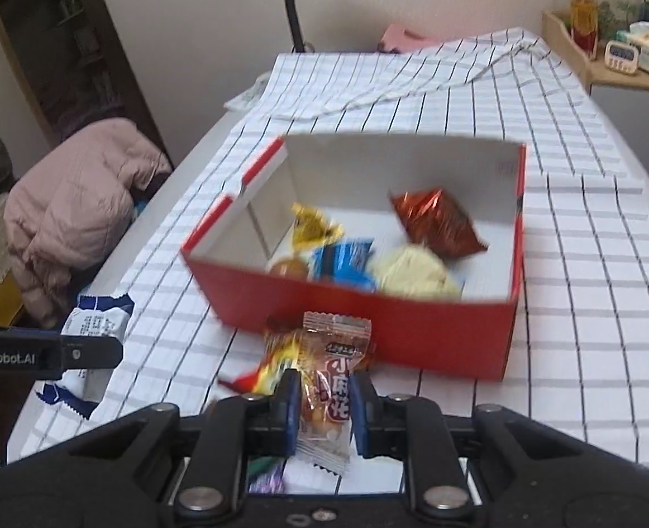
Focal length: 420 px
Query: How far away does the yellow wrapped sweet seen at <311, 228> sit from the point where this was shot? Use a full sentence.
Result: In camera coordinates, the yellow wrapped sweet seen at <311, 228> has a depth of 48.2 centimeters.
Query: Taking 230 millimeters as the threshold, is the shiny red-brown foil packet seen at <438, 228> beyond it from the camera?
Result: yep
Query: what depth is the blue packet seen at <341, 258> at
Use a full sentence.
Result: From where the picture was taken, the blue packet seen at <341, 258> is about 41.3 centimeters away.
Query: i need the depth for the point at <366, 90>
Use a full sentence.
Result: From the viewpoint of this photo, the point at <366, 90> is 79.6 centimeters away.
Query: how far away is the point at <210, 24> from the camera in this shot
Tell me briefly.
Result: The point at <210, 24> sits 106.5 centimeters from the camera.
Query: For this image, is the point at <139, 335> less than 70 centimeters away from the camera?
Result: yep
